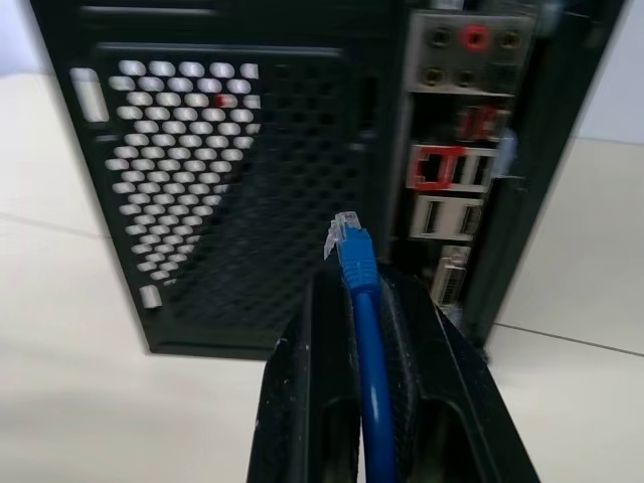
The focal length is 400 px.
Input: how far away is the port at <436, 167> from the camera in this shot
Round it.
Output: ~0.16 m.
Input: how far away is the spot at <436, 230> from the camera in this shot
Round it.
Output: ~0.18 m.
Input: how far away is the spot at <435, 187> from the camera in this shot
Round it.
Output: ~0.17 m.
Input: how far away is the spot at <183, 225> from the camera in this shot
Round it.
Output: ~0.19 m.
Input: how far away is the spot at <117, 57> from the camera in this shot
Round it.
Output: ~0.14 m.
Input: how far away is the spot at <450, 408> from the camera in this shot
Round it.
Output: ~0.06 m.
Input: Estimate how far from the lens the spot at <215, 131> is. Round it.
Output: ~0.16 m.
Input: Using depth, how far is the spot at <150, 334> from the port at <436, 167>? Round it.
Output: ~0.18 m.
